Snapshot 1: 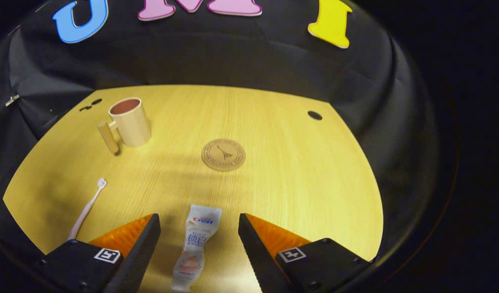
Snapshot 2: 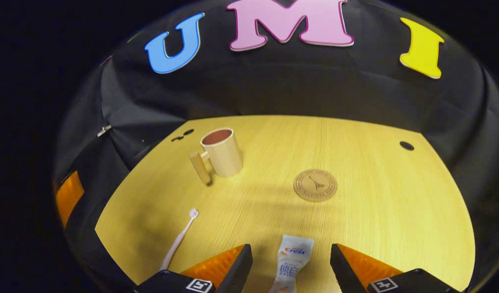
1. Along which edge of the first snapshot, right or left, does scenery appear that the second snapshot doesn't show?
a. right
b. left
a
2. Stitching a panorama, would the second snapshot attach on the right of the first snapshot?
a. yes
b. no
b
